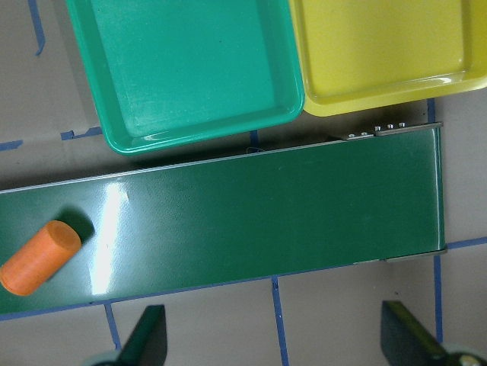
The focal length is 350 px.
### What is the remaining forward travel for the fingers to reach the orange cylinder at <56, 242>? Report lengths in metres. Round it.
Around 0.23 metres to go.

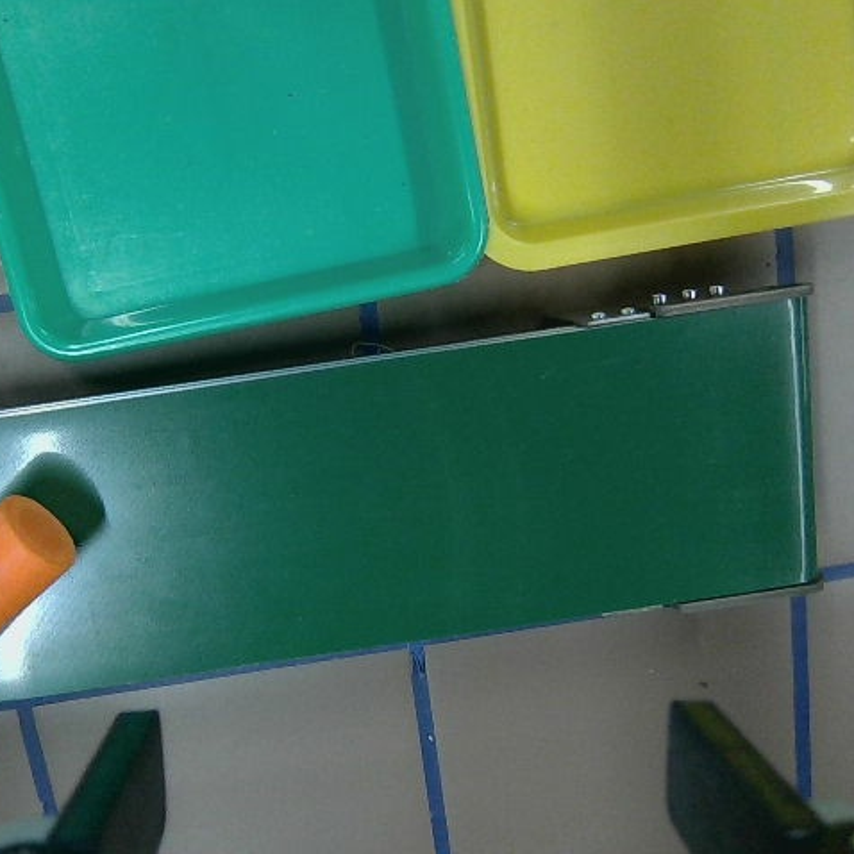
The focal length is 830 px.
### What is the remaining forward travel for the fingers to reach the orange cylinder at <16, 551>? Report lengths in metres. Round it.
Around 0.22 metres to go.

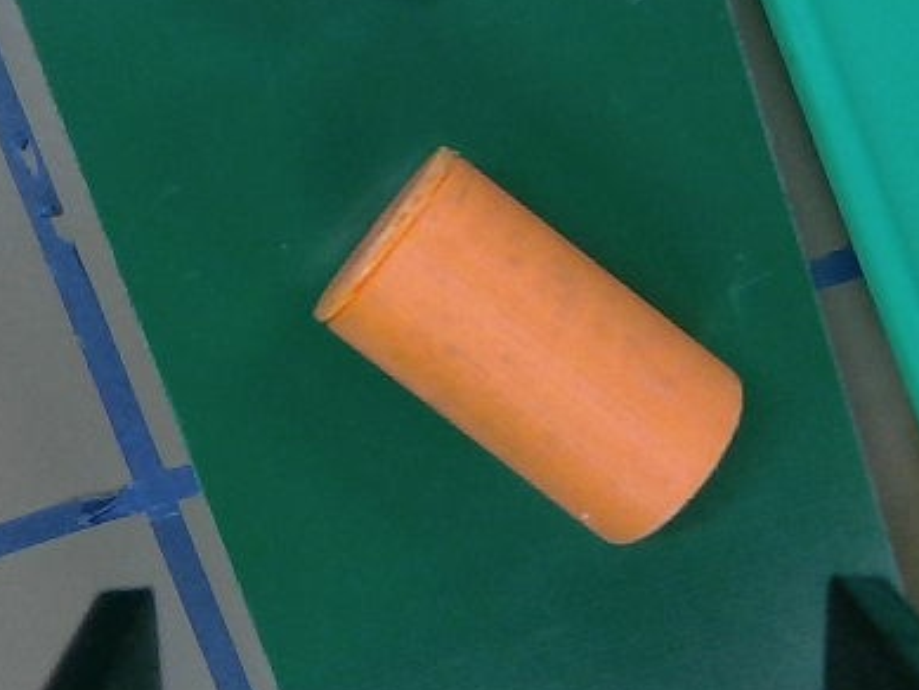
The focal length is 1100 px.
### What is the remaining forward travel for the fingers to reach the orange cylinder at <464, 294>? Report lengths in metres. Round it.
Around 0.06 metres to go.

